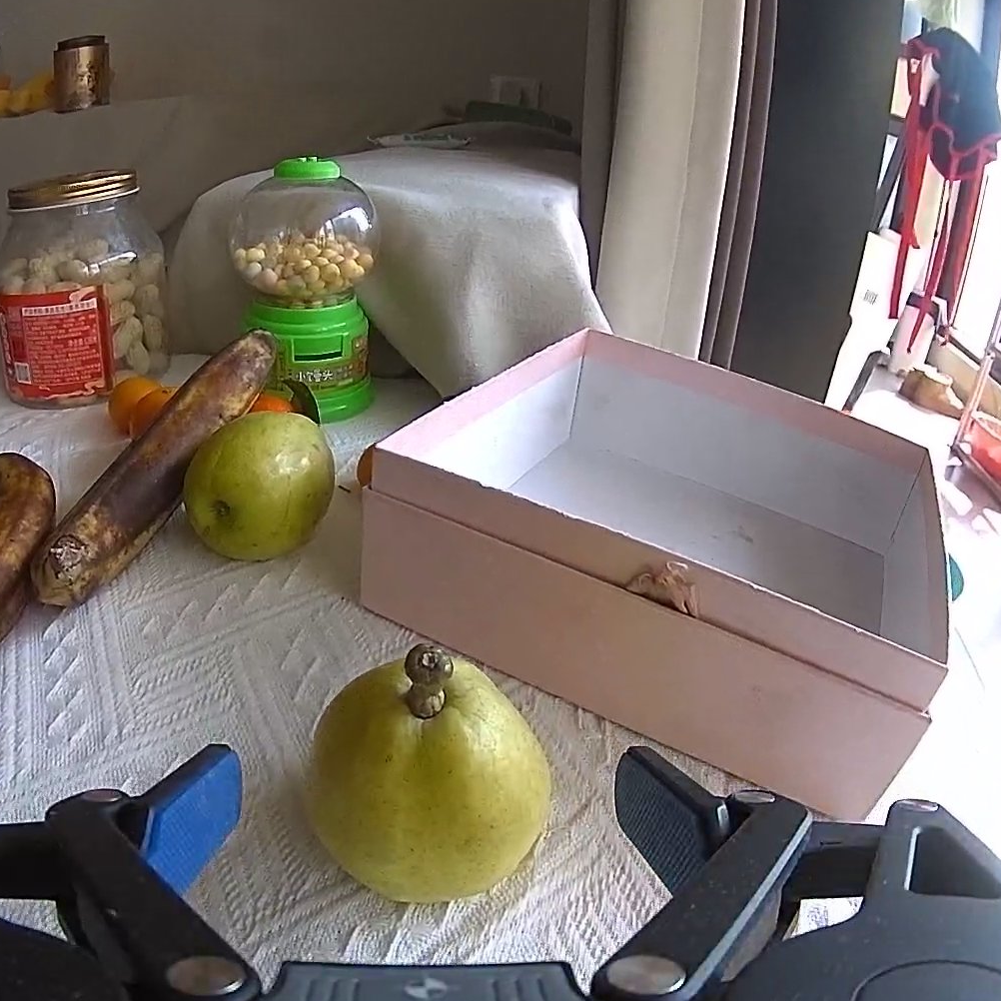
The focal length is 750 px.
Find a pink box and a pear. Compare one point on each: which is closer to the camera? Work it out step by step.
Pink box: pixel (608, 459), depth ≈ 39.3 cm
Pear: pixel (431, 774), depth ≈ 15.5 cm
Compare the depths: 15.5 < 39.3
Answer: pear
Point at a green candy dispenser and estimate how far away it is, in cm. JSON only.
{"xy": [304, 234], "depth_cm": 36.6}
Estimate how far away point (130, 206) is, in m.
0.398
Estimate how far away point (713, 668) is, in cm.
20.9
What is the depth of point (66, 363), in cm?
40.2
